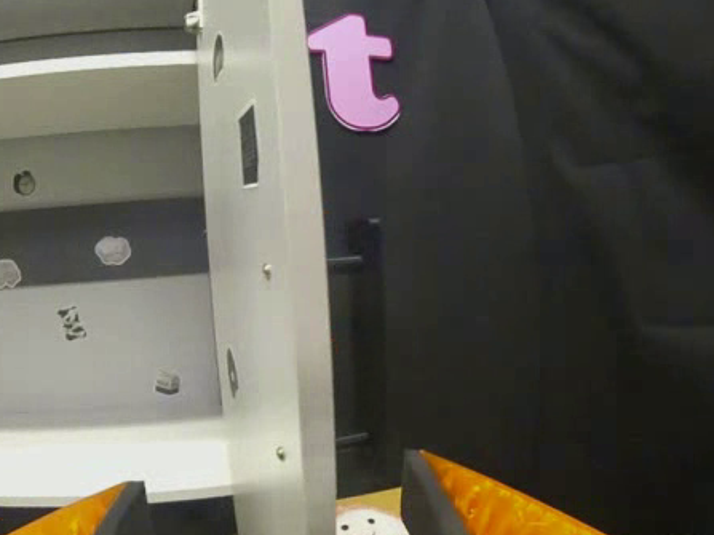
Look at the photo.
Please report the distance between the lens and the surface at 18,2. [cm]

19.6 cm

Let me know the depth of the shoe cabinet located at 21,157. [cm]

27.1 cm

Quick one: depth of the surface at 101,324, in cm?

30.7 cm

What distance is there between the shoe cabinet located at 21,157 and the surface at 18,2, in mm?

119 mm

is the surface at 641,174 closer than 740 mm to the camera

Yes

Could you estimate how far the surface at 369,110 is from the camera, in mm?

431 mm

